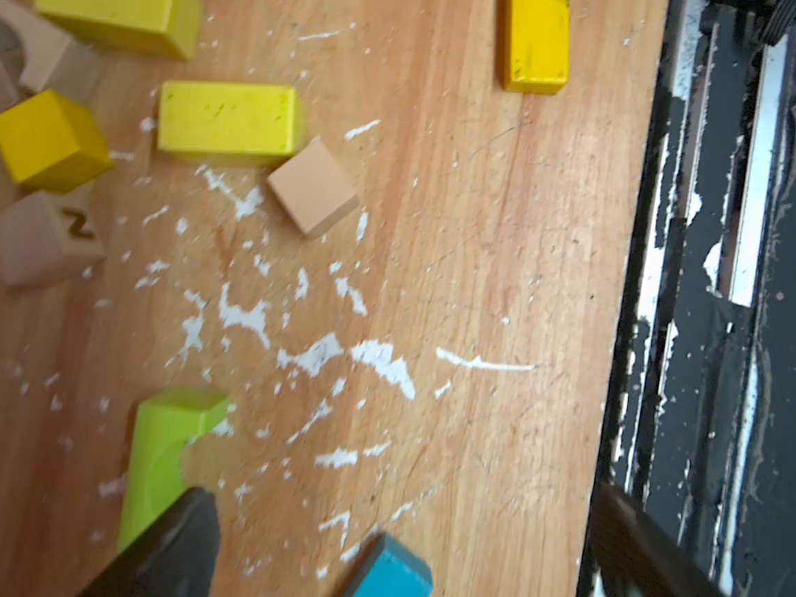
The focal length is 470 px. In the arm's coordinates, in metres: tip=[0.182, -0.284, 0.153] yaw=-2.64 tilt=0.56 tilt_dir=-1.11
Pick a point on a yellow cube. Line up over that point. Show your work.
Yellow cube: pixel (120, 1)
Spot straight below the gripper: (393, 382)
Offset right in the image ≈ -0.122 m
Offset up in the image ≈ 0.163 m
Image right, in the arm's axes = (cos(yaw), sin(yaw)) = (cos(-2.64), sin(-2.64)) = (-0.877, -0.481)
Image up, in the arm's axes = (-sin(yaw), cos(yaw)) = (0.481, -0.877)
Move = offset right * image right + offset up * image up = -0.122 * (-0.877, -0.481) + 0.163 * (0.481, -0.877) = (0.185, -0.084) m
New position = tip + move = (0.182, -0.284) + (0.185, -0.084) = (0.367, -0.368) m
Distance to move = sqrt(0.185^2 + (-0.084)^2) = 0.203 m
Lined up already (within 0.02 m)? 0.203 >= 0.02, so no
